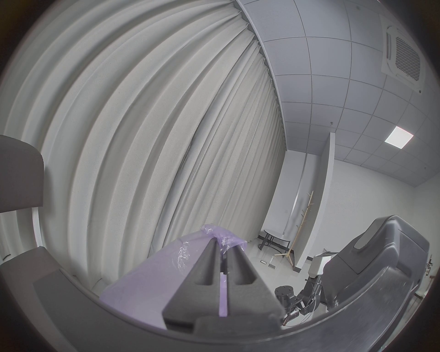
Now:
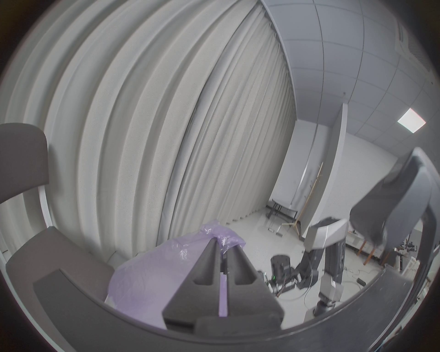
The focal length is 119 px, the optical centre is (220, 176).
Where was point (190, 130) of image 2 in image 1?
[183, 167]
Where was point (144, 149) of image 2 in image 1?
[137, 185]
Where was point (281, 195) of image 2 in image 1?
[273, 225]
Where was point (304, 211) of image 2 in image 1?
[297, 240]
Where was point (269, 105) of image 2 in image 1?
[260, 139]
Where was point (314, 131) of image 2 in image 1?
[304, 161]
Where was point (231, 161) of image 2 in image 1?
[222, 196]
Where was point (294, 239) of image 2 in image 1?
[287, 270]
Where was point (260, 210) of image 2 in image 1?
[252, 241]
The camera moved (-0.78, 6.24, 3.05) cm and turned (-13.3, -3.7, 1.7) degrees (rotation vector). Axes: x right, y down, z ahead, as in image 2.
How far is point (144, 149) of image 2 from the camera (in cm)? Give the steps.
In image 1: (137, 185)
Lens distortion: too large to triangulate
Depth ≈ 50.4 cm
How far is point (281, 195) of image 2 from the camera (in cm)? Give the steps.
In image 1: (273, 225)
Lens distortion: too large to triangulate
Depth ≈ 326.7 cm
